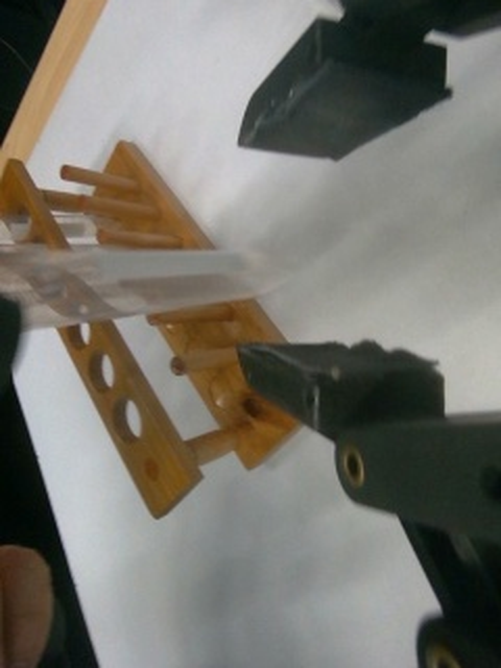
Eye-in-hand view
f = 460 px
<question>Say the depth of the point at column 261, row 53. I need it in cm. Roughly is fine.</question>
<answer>25 cm.</answer>
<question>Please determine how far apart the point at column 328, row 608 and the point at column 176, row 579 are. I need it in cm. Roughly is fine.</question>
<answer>13 cm.</answer>
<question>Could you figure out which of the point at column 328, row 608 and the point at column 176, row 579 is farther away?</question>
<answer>The point at column 176, row 579.</answer>
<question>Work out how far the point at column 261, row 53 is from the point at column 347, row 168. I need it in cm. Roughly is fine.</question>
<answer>9 cm.</answer>
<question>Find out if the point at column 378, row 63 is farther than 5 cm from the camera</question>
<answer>Yes.</answer>
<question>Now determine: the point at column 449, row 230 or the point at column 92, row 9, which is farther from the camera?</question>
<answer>The point at column 92, row 9.</answer>
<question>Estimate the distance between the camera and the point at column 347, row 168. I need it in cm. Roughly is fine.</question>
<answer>23 cm.</answer>
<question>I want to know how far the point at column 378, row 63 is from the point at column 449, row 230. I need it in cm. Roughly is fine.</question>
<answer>15 cm.</answer>
